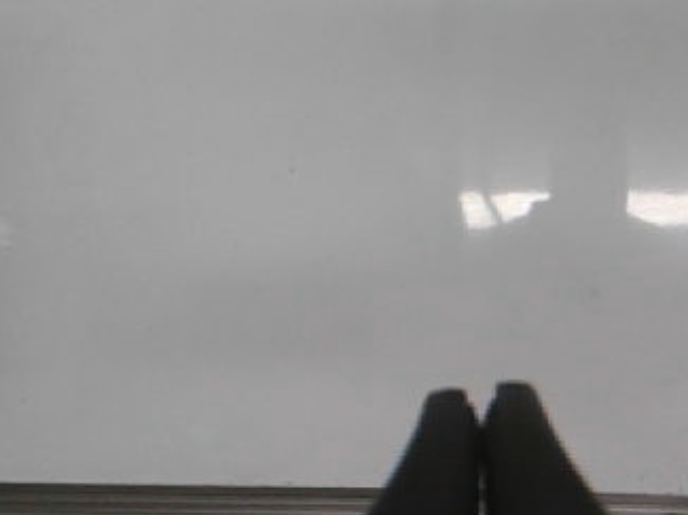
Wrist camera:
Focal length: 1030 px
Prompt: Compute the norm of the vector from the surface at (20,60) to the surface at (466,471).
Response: Somewhere around 25.5 cm.

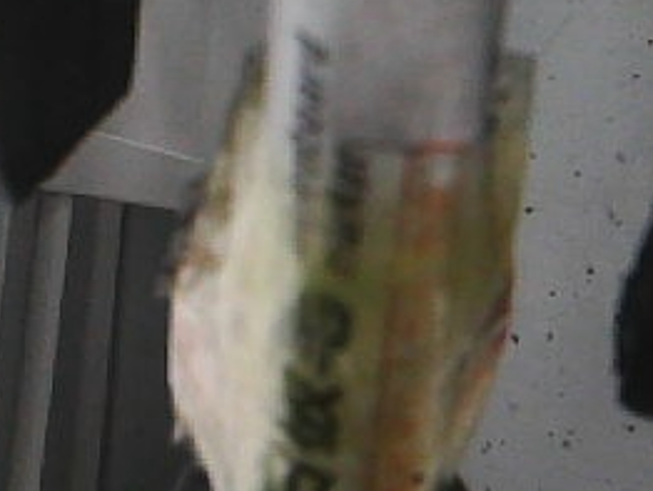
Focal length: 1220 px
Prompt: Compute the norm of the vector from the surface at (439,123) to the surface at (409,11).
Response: Somewhere around 0.8 cm.

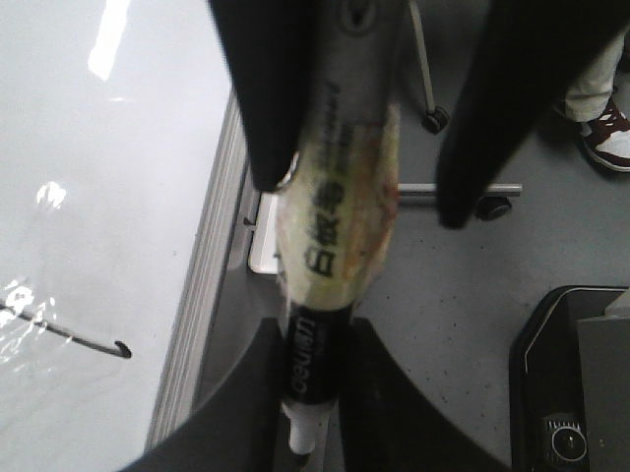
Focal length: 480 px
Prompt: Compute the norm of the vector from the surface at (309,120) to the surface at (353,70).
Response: Somewhere around 1.1 cm.

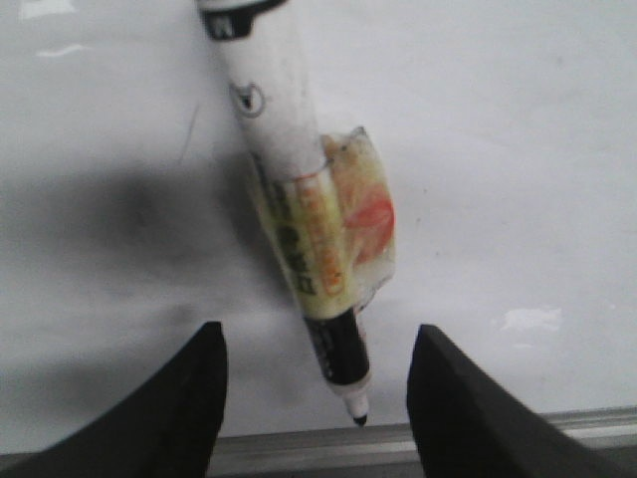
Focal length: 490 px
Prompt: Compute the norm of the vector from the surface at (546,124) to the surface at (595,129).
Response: Somewhere around 1.2 cm.

